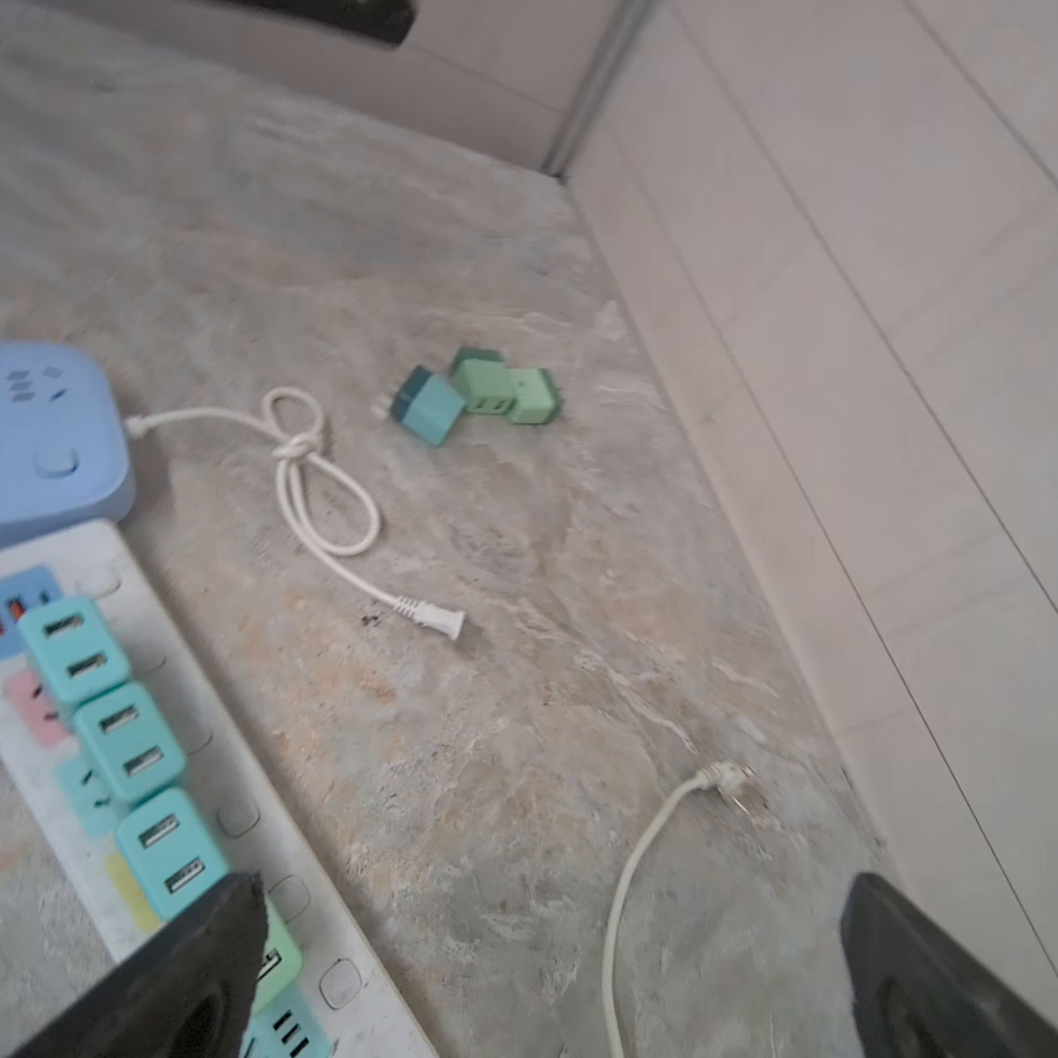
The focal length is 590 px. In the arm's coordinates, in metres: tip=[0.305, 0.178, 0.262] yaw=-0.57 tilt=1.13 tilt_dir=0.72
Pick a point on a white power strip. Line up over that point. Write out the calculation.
White power strip: at (359, 1008)
Going straight down, the gripper lands at: (267, 953)
Gap right in the image ≈ 0.042 m
Gap up in the image ≈ -0.019 m
Image right, in the arm's axes = (cos(yaw), sin(yaw)) = (cos(-0.57), sin(-0.57)) = (0.842, -0.540)
Image up, in the arm's axes = (-sin(yaw), cos(yaw)) = (0.540, 0.842)
Move = gap right * image right + gap up * image up = 0.042 * (0.842, -0.540) + (-0.019) * (0.540, 0.842) = (0.025, -0.039) m
Goal = tip + move = (0.305, 0.178) + (0.025, -0.039) = (0.330, 0.139) m
Length of the move = sqrt(0.025^2 + (-0.039)^2) = 0.046 m
Lined up to begin with (within 0.02 m)? 0.046 >= 0.02, so no
